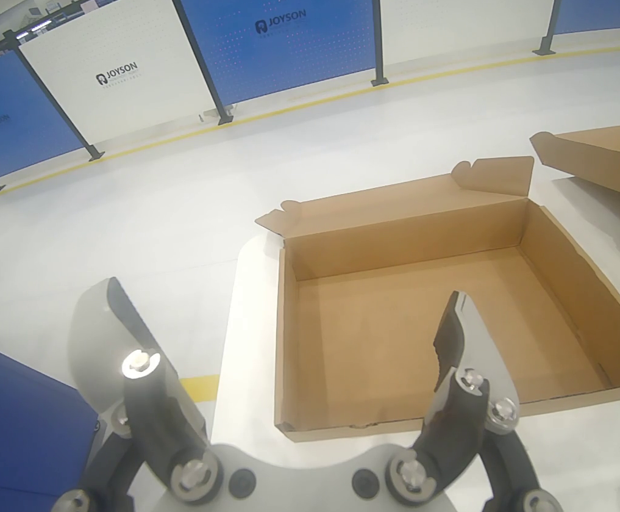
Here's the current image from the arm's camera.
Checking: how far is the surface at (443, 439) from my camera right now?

Depth: 6.6 centimeters.

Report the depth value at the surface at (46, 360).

The surface at (46, 360) sits about 138.3 centimeters away.

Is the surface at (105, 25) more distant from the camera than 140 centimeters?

Yes.

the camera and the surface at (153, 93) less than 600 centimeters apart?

Yes.

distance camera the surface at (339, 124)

Close to 239.8 centimeters.

